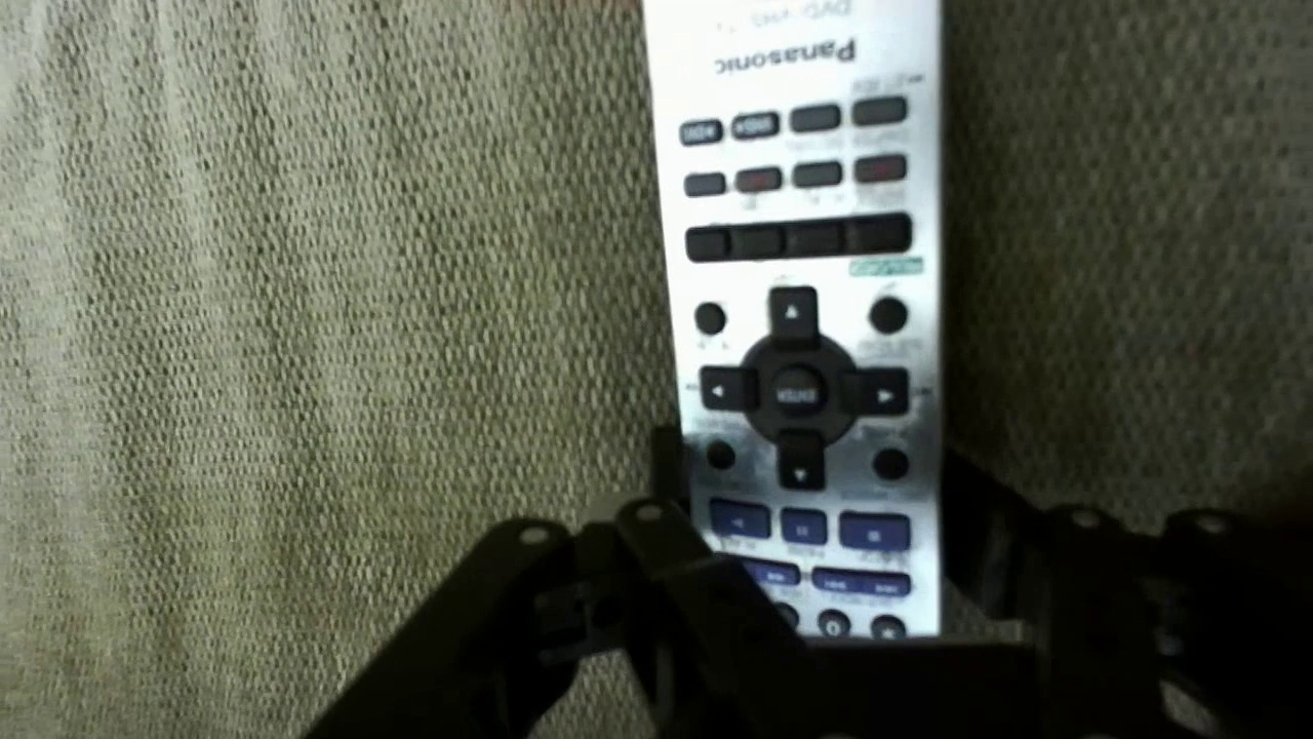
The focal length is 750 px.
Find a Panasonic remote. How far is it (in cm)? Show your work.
Pixel: (801, 319)
Endpoints: (672, 319), (938, 318)
Size in pixels = √((938 - 672)² + (319 - 318)²) = 266 px
True size ≈ 4.9 cm
Depth = focal length × true size / size in pixels = 750 × 4.9 / 266 = 13.8 cm
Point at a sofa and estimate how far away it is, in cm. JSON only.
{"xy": [358, 329], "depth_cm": 18.8}
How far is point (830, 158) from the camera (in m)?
0.13
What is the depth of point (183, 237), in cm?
20.2
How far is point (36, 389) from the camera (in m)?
0.22
